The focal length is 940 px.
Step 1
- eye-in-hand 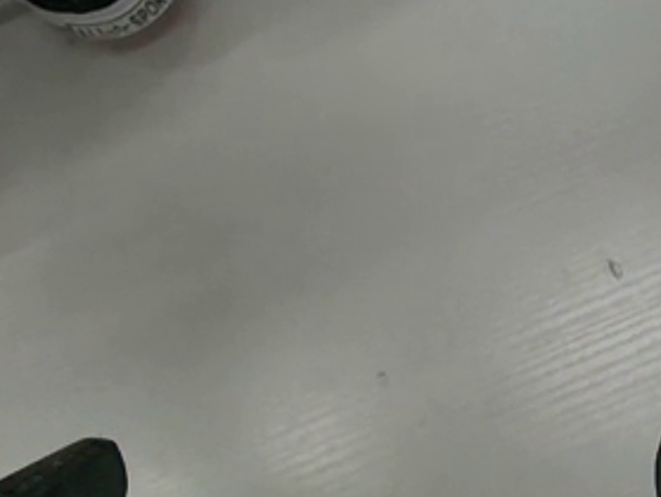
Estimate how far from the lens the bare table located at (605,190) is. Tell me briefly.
Somewhere near 33.4 cm.
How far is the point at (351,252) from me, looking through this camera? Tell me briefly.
It's roughly 35.0 cm from the lens.
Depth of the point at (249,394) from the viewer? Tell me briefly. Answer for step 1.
It's roughly 34.6 cm from the lens.
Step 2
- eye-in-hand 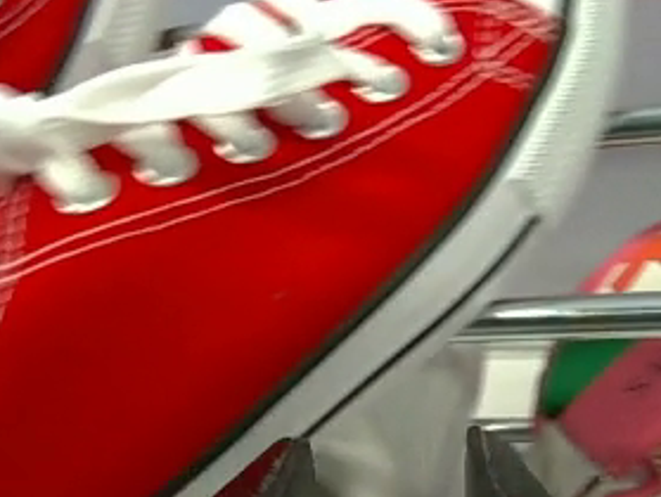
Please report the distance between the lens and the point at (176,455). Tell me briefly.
Looks like 16.6 cm.
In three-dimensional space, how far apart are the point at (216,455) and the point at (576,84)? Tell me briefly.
Just about 10.3 cm.
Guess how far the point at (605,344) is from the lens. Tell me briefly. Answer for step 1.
It's 32.0 cm away.
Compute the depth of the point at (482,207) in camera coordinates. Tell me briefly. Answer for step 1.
That's 34.3 cm.
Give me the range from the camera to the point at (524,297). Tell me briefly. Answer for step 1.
Somewhere near 33.1 cm.
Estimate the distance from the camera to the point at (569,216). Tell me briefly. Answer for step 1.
Maybe 33.5 cm.
